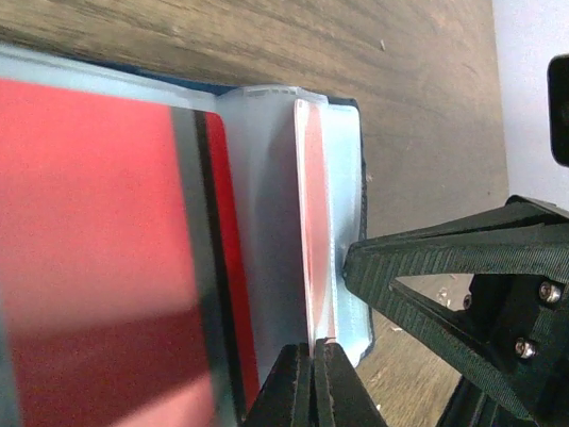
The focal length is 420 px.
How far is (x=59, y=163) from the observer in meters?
0.075

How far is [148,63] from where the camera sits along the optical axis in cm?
9.8

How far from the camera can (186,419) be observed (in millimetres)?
97

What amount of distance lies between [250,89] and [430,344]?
3.98 inches

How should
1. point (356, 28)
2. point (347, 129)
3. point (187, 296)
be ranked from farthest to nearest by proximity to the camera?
point (356, 28) → point (347, 129) → point (187, 296)

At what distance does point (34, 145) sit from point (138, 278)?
0.032 metres

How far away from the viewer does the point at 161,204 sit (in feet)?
0.306

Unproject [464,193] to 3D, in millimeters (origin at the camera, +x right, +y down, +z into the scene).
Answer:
(154, -17, 347)

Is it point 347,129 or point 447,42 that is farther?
point 447,42

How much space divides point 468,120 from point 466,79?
0.131ft

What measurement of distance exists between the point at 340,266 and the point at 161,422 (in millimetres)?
75

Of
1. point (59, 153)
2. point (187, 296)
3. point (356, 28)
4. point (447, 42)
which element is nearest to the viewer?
point (59, 153)

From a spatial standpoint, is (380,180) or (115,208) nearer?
(115,208)

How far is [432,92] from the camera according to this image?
0.941ft

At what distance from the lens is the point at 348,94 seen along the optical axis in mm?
181

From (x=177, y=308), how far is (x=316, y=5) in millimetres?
129

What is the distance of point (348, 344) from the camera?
0.148 meters

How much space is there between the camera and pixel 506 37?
23.38 inches

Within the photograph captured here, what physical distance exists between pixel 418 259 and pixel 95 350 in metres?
0.097

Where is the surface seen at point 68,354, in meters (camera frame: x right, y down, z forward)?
(-0.038, 0.025, 0.075)

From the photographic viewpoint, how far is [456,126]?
34.1cm

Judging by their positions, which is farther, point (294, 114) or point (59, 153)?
point (294, 114)

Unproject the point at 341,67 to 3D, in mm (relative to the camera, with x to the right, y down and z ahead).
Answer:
(25, -62, 178)
